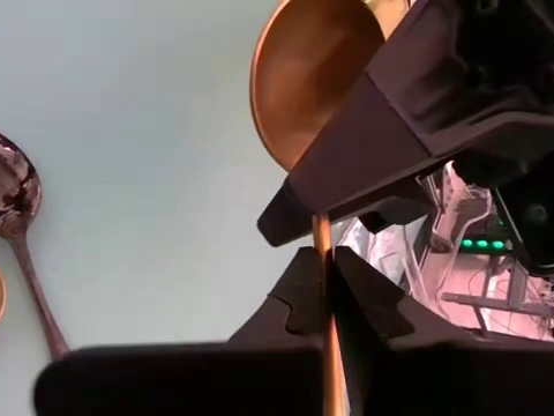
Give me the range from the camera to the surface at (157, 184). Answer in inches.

9.9 in

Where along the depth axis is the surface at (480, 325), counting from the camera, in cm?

335.1 cm

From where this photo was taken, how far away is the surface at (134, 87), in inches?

9.5 in

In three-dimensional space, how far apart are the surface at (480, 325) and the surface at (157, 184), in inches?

150.1 in

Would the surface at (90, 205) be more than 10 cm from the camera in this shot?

yes

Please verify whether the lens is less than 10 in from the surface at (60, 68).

yes

